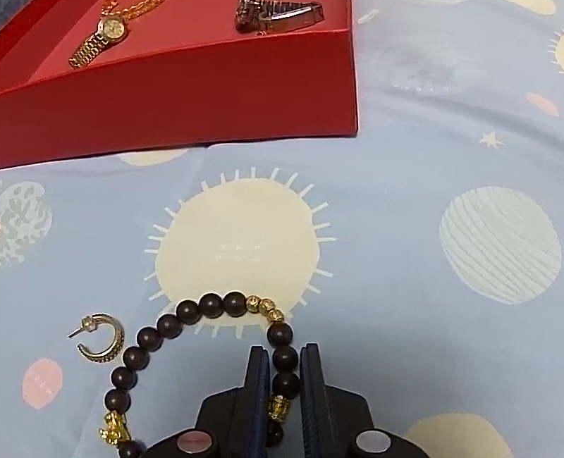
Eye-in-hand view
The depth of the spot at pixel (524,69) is 0.193 meters.
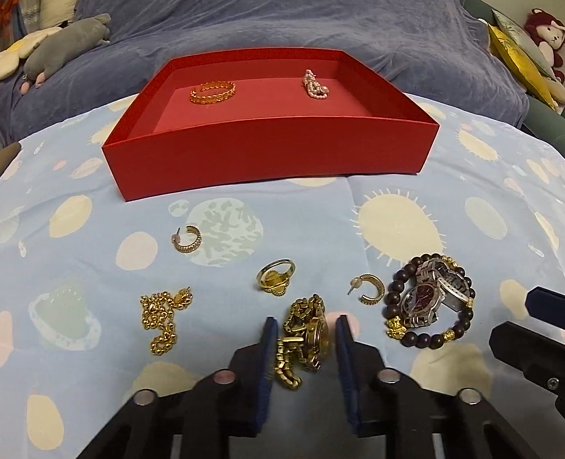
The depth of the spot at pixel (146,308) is 0.127 meters.
